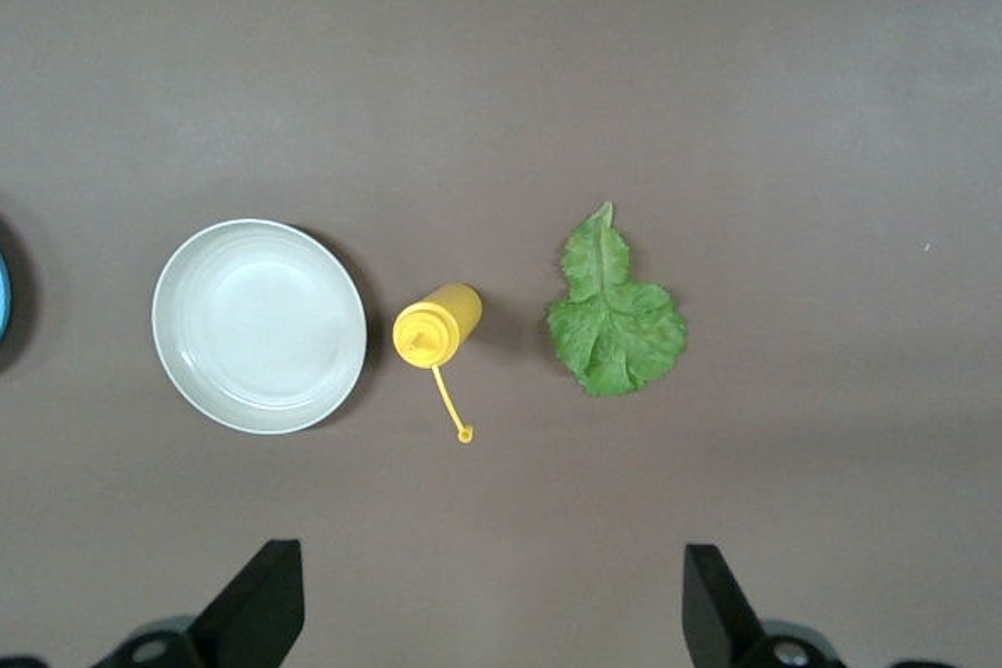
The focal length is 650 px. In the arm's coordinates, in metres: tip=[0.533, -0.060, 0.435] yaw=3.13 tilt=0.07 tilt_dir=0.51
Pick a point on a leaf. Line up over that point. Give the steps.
Leaf: pixel (617, 328)
Where the gripper would land: (552, 319)
Gap right in the image ≈ 0.057 m
Gap up in the image ≈ -0.008 m
Image right, in the arm's axes = (cos(yaw), sin(yaw)) = (cos(3.13), sin(3.13)) = (-1.000, 0.012)
Image up, in the arm's axes = (-sin(yaw), cos(yaw)) = (-0.012, -1.000)
Move = gap right × image right + gap up × image up = 0.057 × (-1.000, 0.012) + (-0.008) × (-0.012, -1.000) = (-0.057, 0.009) m
Goal = tip + move = (0.533, -0.060) + (-0.057, 0.009) = (0.476, -0.051) m
Length of the move = √((-0.057)² + 0.009²) = 0.058 m
Lined up before the move (within 0.02 m)? 0.058 ≥ 0.02, so no
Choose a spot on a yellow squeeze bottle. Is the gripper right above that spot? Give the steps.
Yellow squeeze bottle: pixel (431, 328)
Where the gripper would land: (552, 319)
Gap right in the image ≈ -0.078 m
Gap up in the image ≈ 0.014 m
Image right, in the arm's axes = (cos(yaw), sin(yaw)) = (cos(3.13), sin(3.13)) = (-1.000, 0.012)
Image up, in the arm's axes = (-sin(yaw), cos(yaw)) = (-0.012, -1.000)
Move = gap right × image right + gap up × image up = -0.078 × (-1.000, 0.012) + 0.014 × (-0.012, -1.000) = (0.078, -0.015) m
Goal = tip + move = (0.533, -0.060) + (0.078, -0.015) = (0.611, -0.075) m
Length of the move = √(0.078² + (-0.015)²) = 0.079 m
Lined up (within 0.02 m)? 0.079 ≥ 0.02, so no
